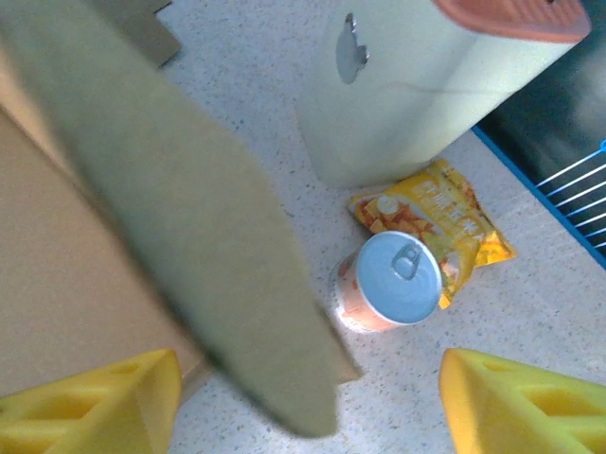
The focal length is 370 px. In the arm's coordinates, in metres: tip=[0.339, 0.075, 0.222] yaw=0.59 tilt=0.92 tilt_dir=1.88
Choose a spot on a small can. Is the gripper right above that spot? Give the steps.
Small can: pixel (393, 284)
Where the gripper would land: (213, 385)
Error right in the picture ~ 0.123 m
Error up in the picture ~ 0.073 m
Picture right, in the arm's axes = (cos(yaw), sin(yaw)) = (cos(0.59), sin(0.59)) = (0.831, 0.556)
Picture up, in the arm's axes = (-sin(yaw), cos(yaw)) = (-0.556, 0.831)
Move = error right * picture right + error up * picture up = 0.123 * (0.831, 0.556) + 0.073 * (-0.556, 0.831) = (0.062, 0.129) m
New position = tip + move = (0.339, 0.075) + (0.062, 0.129) = (0.401, 0.204) m
Distance to move = sqrt(0.062**2 + 0.129**2) = 0.143 m
Lined up (within 0.02 m)? 0.143 >= 0.02, so no
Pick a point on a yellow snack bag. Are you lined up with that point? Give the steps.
Yellow snack bag: pixel (445, 222)
Where the gripper would land: (213, 385)
Error right in the picture ~ 0.204 m
Error up in the picture ~ 0.147 m
Picture right, in the arm's axes = (cos(yaw), sin(yaw)) = (cos(0.59), sin(0.59)) = (0.831, 0.556)
Picture up, in the arm's axes = (-sin(yaw), cos(yaw)) = (-0.556, 0.831)
Move = error right * picture right + error up * picture up = 0.204 * (0.831, 0.556) + 0.147 * (-0.556, 0.831) = (0.088, 0.236) m
New position = tip + move = (0.339, 0.075) + (0.088, 0.236) = (0.427, 0.311) m
Distance to move = sqrt(0.088**2 + 0.236**2) = 0.252 m
Lined up (within 0.02 m)? 0.252 >= 0.02, so no
